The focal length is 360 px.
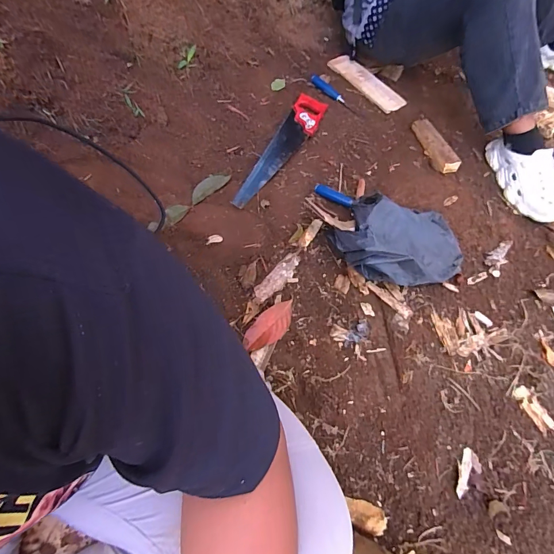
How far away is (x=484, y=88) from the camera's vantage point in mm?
902

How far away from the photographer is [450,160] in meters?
0.948

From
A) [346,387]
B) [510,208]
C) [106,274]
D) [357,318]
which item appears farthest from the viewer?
[510,208]

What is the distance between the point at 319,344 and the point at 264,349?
0.337 feet

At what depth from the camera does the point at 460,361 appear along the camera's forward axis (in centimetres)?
68.5

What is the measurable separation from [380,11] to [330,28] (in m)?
0.274

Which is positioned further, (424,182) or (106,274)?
(424,182)

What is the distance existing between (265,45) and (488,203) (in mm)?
802

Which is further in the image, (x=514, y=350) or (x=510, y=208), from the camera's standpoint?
(x=510, y=208)

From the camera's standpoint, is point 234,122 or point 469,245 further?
point 234,122

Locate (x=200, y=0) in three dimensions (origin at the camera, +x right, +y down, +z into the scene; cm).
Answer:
(-20.6, -74.0, 97.8)

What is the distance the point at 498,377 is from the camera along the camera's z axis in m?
0.693

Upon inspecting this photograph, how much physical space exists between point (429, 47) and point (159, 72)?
0.736m

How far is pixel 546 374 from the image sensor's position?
2.300 ft

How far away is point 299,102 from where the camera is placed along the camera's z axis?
3.425 ft

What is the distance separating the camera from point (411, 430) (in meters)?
0.603

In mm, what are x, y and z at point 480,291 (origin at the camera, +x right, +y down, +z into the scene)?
(431, 31, 772)

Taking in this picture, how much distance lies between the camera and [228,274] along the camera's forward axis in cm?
75.4

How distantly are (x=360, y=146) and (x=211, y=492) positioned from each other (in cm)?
93.4

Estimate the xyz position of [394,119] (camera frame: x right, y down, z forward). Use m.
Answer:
(0.346, -0.465, 1.076)

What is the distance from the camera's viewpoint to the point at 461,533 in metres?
0.549

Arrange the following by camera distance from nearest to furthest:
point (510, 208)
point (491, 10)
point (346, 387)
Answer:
point (346, 387) < point (491, 10) < point (510, 208)

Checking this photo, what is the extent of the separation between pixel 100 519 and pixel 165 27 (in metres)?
1.021
